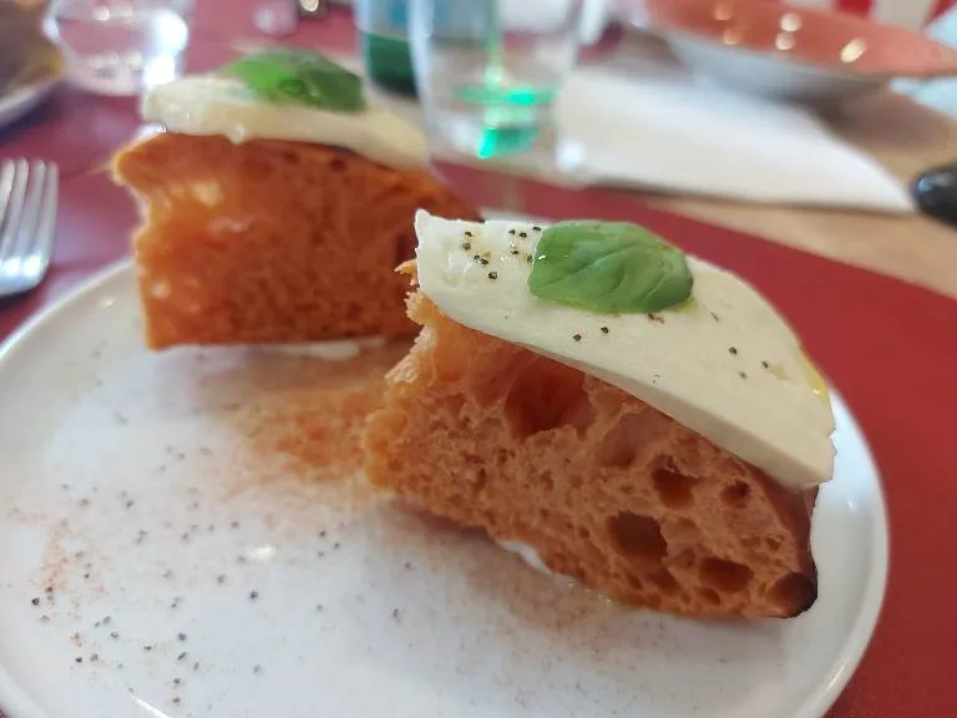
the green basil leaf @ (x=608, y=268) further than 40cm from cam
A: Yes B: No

B

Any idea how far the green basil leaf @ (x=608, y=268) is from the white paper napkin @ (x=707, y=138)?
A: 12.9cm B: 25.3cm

B

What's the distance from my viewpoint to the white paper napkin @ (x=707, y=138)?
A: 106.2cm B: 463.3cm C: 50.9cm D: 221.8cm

C

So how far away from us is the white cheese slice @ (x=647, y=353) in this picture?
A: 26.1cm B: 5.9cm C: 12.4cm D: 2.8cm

A

